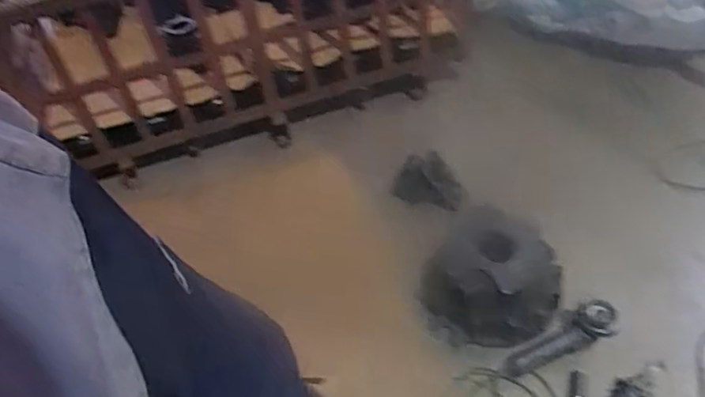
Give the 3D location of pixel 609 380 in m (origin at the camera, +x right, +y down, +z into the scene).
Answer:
(0.585, 0.414, 1.327)

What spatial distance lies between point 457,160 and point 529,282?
752 mm

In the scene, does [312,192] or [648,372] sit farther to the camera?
[312,192]

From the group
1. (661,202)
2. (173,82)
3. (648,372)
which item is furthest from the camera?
(173,82)

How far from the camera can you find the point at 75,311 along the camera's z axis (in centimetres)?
19.4

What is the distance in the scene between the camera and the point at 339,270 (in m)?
1.653

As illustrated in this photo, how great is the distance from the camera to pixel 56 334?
0.600 feet

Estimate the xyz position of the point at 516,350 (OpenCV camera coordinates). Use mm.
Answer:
(394, 366, 1403)

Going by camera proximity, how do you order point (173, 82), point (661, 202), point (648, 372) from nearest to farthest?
1. point (648, 372)
2. point (661, 202)
3. point (173, 82)

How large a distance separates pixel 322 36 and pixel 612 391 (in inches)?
55.50

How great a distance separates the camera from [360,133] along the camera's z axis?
204.3 cm

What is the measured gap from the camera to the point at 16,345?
0.171 metres

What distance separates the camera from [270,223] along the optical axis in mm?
1842

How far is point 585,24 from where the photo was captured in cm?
218.0

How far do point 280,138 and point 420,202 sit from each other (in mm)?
582

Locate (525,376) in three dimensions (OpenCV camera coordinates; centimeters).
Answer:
(40.8, 41.7, 137.3)

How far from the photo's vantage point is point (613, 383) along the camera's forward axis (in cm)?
132.3

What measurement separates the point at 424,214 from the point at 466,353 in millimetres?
455

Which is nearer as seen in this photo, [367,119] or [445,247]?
[445,247]

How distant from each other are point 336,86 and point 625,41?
3.461 feet

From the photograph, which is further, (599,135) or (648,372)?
(599,135)

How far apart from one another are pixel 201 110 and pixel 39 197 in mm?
1840

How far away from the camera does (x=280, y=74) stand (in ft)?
6.686
